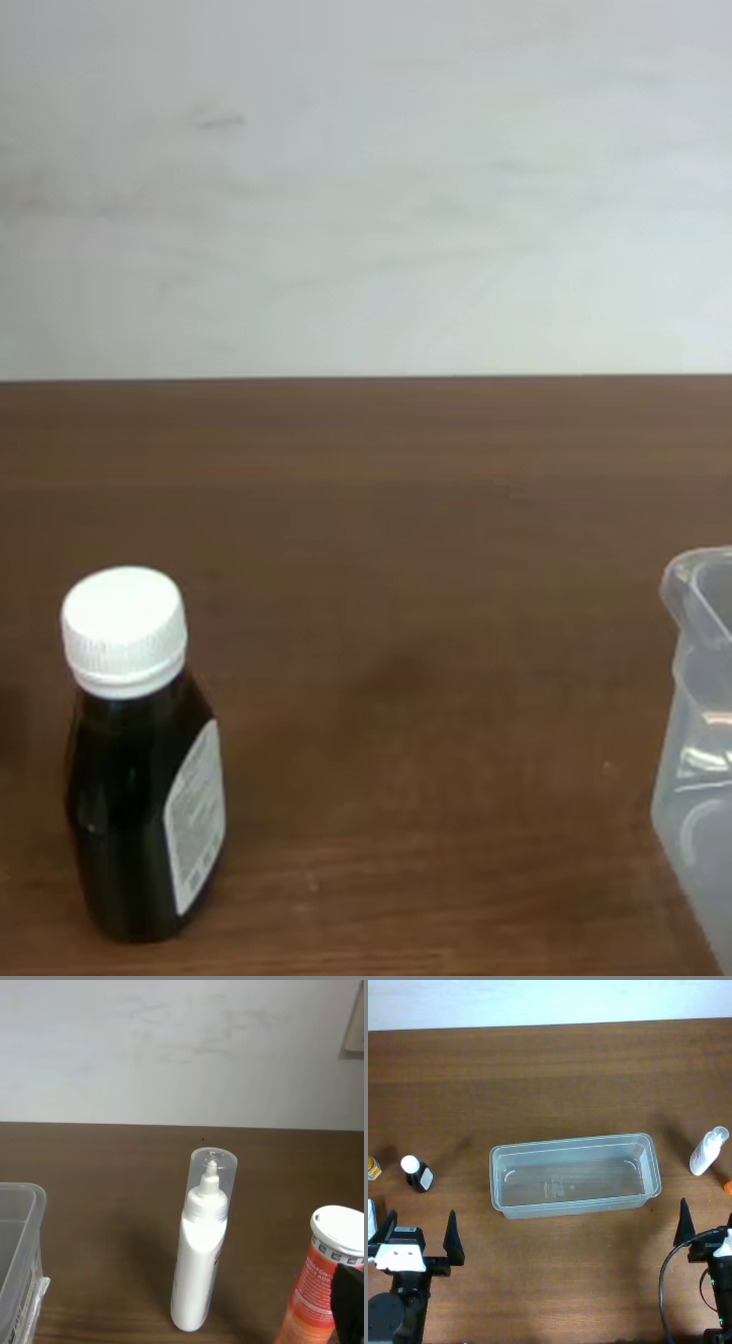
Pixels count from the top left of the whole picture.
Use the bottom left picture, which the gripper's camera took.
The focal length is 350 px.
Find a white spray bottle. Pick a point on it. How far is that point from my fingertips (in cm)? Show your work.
Where the fingertips would meet: pixel (135, 1291), depth ≈ 9.5 cm
White spray bottle: pixel (201, 1244), depth ≈ 22.5 cm
Forward = object depth − fingertip depth = 22.5 − 9.5 = 13.0 cm
Right of the fingertips ≈ 4.2 cm
Down from the fingertips ≈ 1.8 cm
Distance = √(forward² + right² + down²) = √(13.0² + 4.2² + 1.8²) = 13.8 cm
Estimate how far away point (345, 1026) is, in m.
0.539
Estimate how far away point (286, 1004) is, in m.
0.526
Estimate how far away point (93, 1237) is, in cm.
36.5
